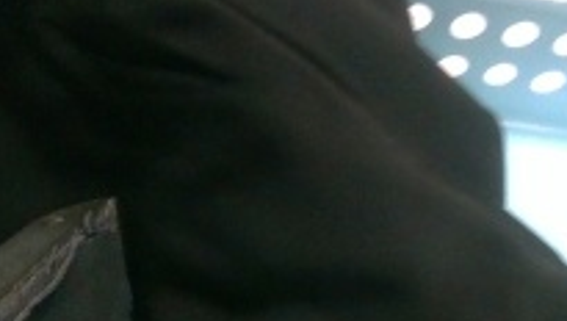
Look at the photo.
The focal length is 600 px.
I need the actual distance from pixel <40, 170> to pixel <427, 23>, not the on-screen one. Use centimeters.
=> 11
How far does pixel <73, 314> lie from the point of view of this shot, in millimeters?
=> 75
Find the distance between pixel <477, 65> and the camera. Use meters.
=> 0.17
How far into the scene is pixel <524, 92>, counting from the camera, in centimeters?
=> 18
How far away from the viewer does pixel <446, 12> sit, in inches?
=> 6
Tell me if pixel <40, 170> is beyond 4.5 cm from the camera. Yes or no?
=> Yes.
